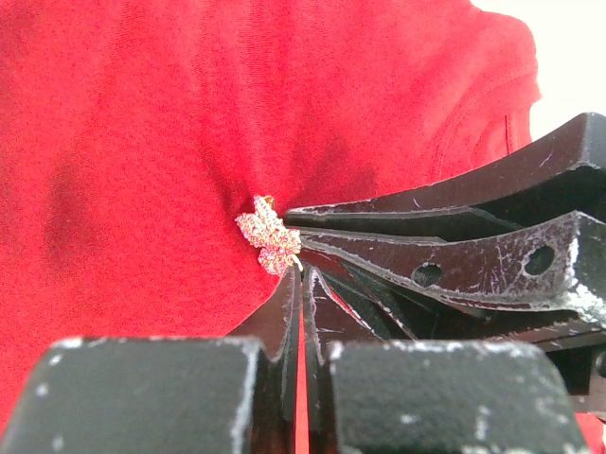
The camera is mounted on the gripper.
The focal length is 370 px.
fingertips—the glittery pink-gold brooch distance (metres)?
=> 0.027
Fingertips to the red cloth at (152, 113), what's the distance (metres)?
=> 0.088
